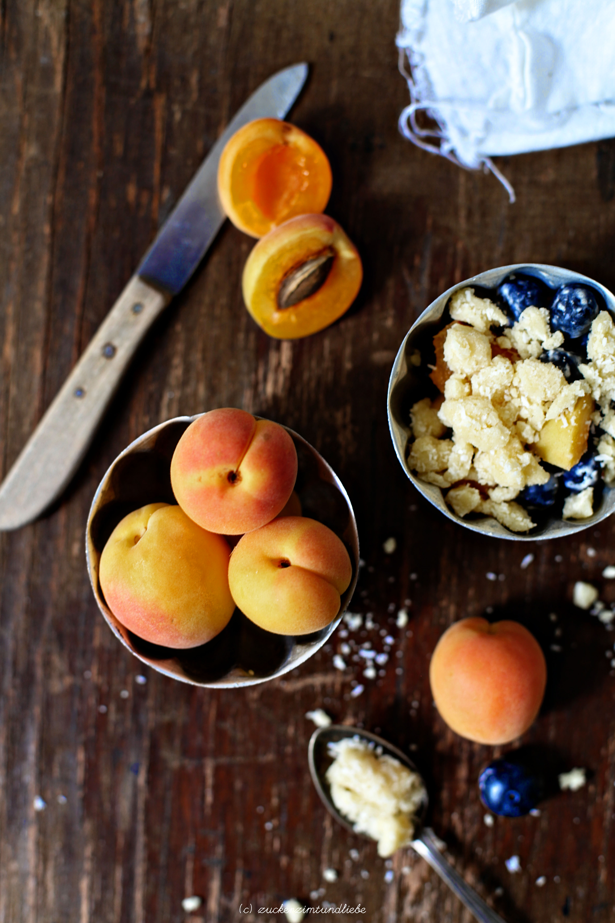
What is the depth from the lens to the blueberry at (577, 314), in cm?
55.7
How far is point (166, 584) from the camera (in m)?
0.543
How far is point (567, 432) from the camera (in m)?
0.556
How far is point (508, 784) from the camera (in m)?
0.601
